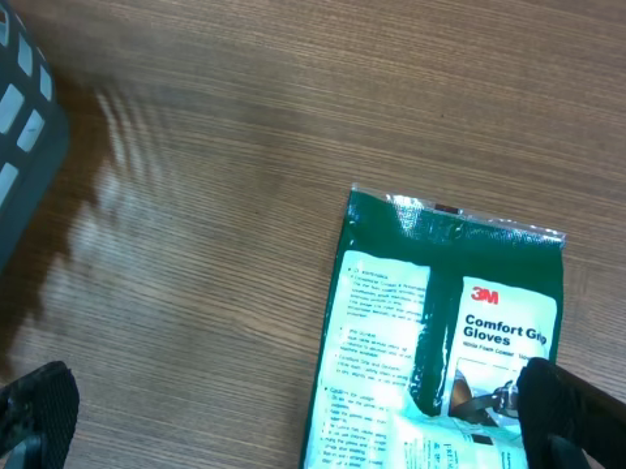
Query: how much left or right till im lined up with the teal packet
Give it in millimeters. Tell me briefly.
Result: Roughly 87 millimeters to the right.
Query: In the direction the gripper is pointing, how far off is the teal packet, in millimeters? Tell me briefly.
Result: About 134 millimeters along the axis.
